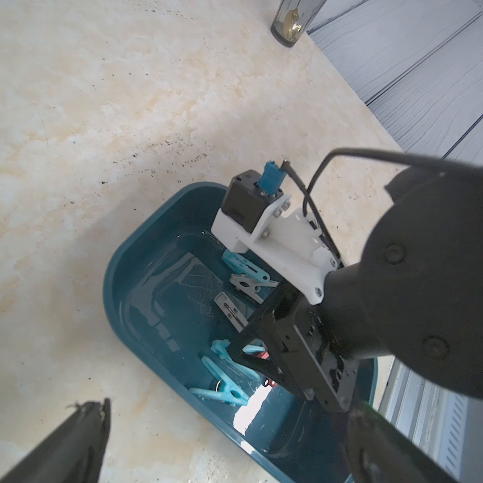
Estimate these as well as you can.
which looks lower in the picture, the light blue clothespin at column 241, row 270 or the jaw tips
The jaw tips.
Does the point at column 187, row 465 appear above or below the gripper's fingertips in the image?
Below.
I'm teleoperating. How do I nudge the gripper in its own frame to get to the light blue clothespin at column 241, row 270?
2.8 centimeters right, 5.7 centimeters down, 18.6 centimeters forward.
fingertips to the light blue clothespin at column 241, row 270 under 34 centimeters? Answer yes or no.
Yes.
